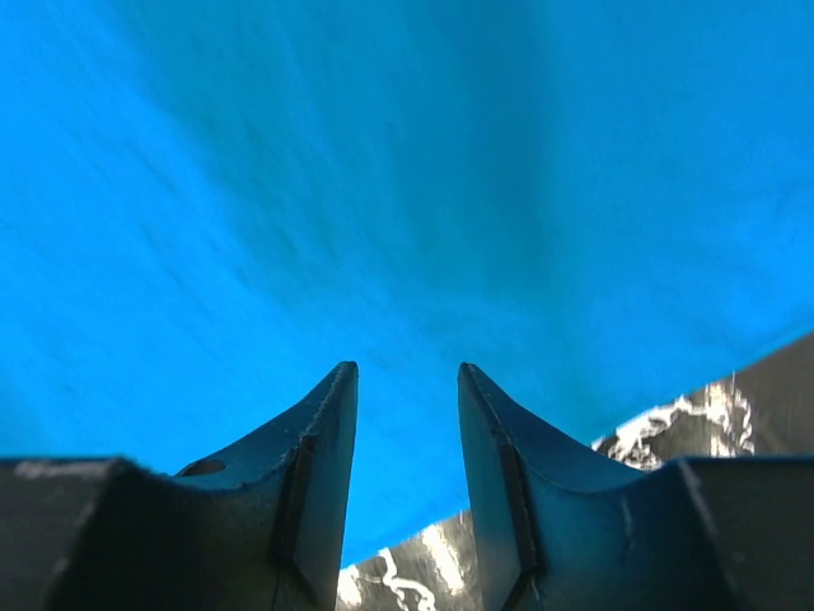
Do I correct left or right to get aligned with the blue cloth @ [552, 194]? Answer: right
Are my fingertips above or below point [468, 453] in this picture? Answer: above
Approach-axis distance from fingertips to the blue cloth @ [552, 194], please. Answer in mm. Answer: 49 mm
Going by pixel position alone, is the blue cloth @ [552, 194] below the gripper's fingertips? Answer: no
